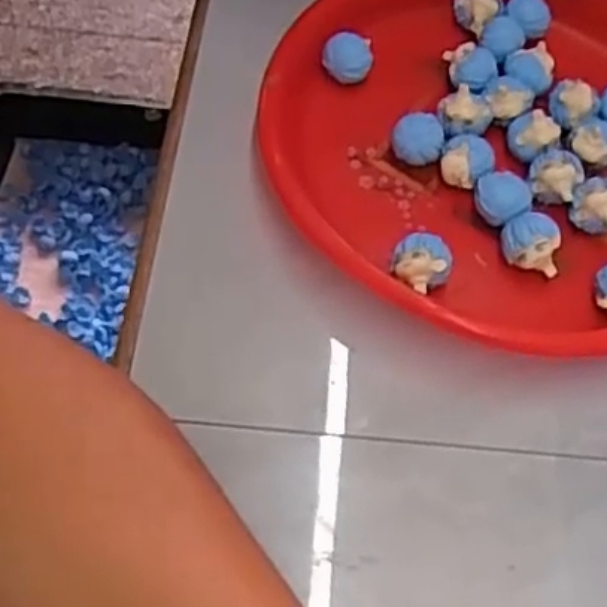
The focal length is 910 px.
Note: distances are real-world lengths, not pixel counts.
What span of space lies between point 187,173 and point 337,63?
0.101 meters

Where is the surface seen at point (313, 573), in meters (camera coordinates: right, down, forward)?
(0.005, 0.105, 0.378)

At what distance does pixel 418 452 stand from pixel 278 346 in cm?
7.8

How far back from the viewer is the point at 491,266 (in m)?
0.442

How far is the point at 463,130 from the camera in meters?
0.455

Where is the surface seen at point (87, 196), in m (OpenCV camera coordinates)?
(-0.303, -0.152, 1.280)

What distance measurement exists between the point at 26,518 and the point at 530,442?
0.211 m

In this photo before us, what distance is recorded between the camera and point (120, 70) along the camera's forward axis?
1.421m

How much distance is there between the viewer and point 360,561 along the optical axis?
38.2 centimetres

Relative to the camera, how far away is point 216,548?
322 millimetres

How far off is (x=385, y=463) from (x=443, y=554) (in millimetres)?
43

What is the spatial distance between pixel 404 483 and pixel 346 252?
4.03 inches

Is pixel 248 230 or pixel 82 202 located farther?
pixel 82 202

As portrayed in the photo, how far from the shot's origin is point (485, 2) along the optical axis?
49.7 cm

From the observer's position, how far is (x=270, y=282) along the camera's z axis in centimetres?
43.8

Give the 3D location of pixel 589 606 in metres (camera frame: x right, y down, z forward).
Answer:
(0.114, 0.118, 0.374)

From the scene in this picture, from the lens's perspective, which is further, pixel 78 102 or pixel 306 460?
pixel 78 102

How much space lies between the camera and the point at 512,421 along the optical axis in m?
0.411

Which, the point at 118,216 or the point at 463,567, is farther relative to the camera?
the point at 118,216

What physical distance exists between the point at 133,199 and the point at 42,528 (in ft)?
3.338

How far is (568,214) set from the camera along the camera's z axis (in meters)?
0.446

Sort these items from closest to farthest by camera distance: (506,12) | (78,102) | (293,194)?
(293,194), (506,12), (78,102)

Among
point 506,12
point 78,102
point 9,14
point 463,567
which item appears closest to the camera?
point 463,567
